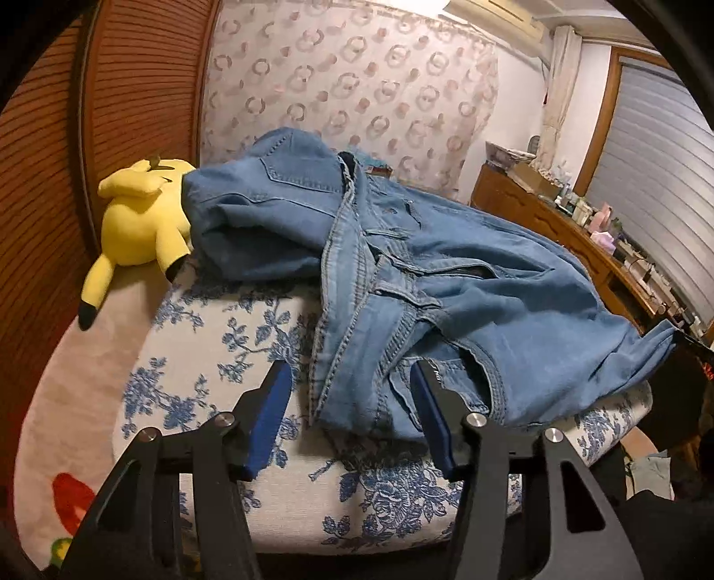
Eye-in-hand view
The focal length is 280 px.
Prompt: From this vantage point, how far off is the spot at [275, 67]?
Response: 1.313 meters

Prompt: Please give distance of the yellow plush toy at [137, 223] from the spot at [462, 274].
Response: 0.528 meters

